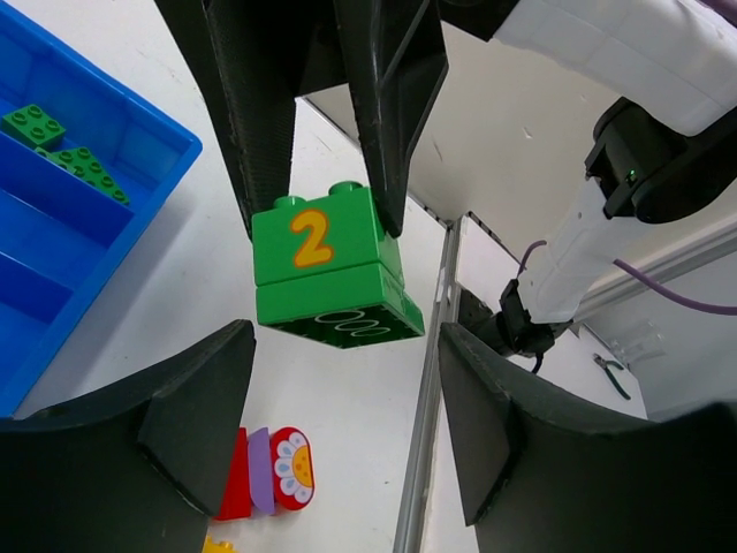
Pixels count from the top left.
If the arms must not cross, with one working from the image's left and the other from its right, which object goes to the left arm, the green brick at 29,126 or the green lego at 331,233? the green brick
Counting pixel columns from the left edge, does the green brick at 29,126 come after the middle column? no
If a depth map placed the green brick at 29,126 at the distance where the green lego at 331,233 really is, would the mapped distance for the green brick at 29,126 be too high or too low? too low
